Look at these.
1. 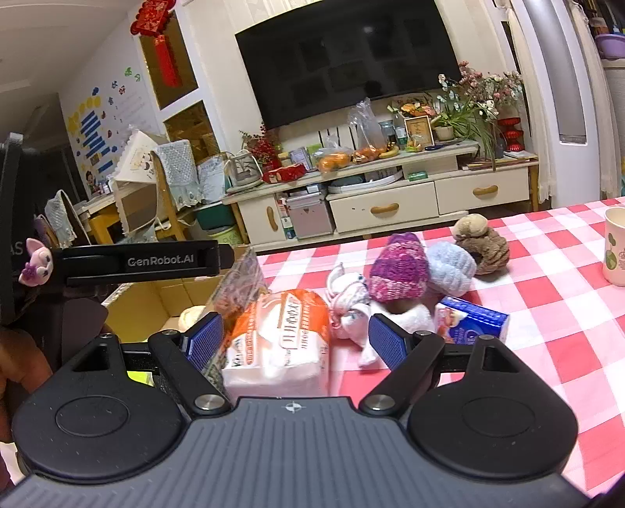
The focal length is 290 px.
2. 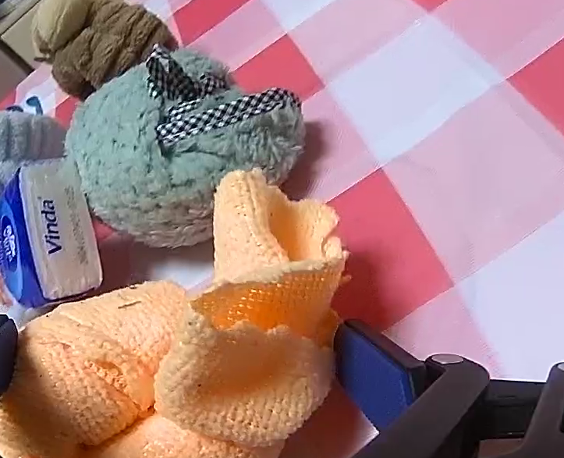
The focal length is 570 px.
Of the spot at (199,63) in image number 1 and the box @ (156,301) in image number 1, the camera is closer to the box @ (156,301) in image number 1.
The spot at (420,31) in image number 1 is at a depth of 1.11 m.
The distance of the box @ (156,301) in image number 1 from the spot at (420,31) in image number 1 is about 1.64 m.
